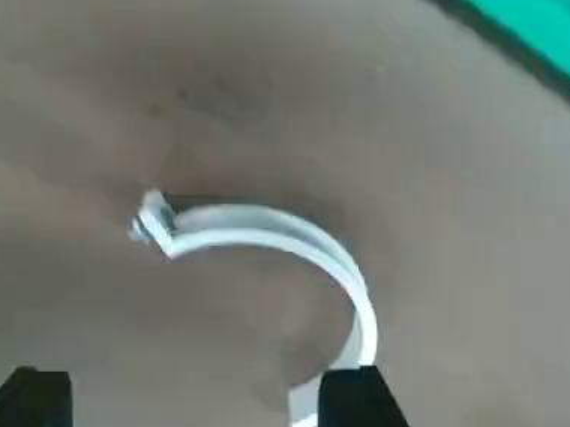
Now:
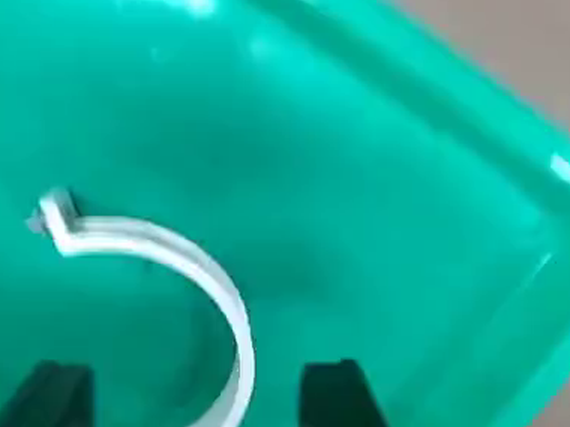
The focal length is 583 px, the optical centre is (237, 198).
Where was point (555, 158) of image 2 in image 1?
out of view
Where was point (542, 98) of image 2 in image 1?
out of view
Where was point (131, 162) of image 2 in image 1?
out of view
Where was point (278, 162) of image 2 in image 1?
out of view
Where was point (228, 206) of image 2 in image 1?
out of view
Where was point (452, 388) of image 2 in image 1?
out of view
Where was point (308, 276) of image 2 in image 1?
out of view
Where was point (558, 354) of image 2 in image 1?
out of view
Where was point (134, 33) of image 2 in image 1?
out of view
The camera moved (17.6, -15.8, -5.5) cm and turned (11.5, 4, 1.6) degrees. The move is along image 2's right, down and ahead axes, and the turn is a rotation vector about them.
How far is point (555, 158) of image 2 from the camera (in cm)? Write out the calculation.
Match in image 1: out of view, so can't triangulate
Depth by eye ≈ 21.9 cm
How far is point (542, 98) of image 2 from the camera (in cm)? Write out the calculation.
Match in image 1: out of view, so can't triangulate
Depth by eye ≈ 23.5 cm
